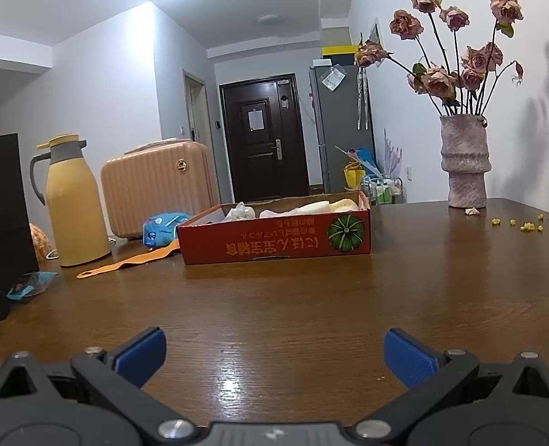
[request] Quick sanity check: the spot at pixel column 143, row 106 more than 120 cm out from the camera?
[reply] yes
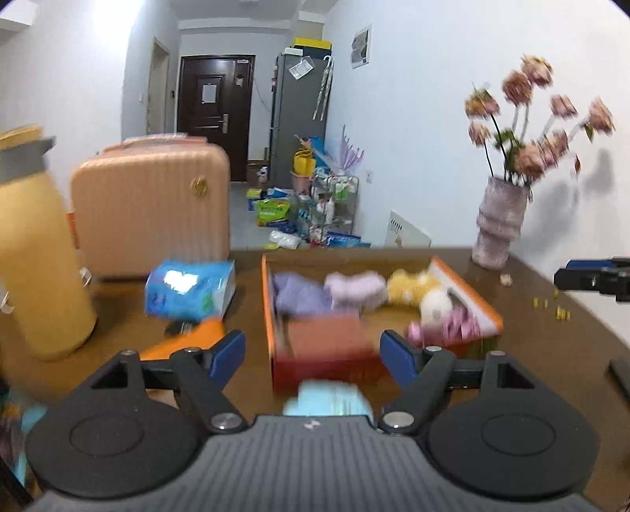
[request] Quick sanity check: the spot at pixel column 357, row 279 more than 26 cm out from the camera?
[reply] yes
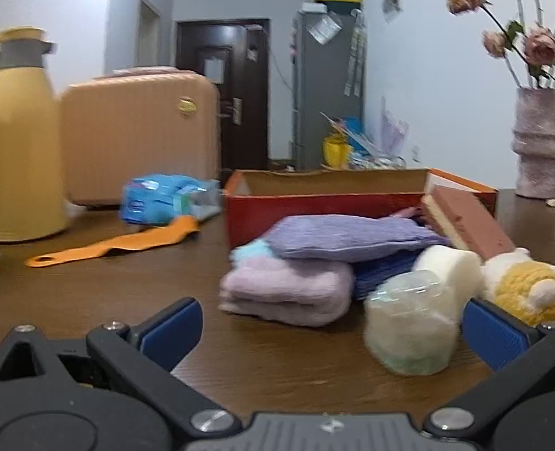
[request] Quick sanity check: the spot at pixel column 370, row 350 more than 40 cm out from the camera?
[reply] no
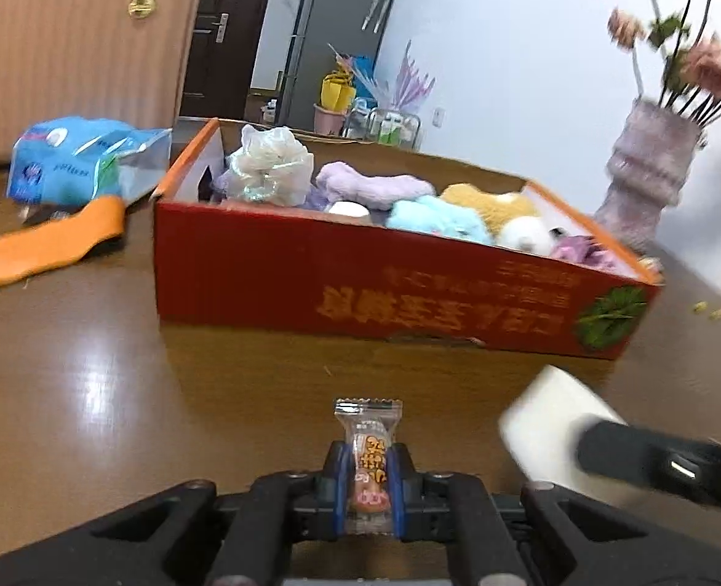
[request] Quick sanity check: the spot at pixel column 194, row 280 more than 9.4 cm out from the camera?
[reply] yes
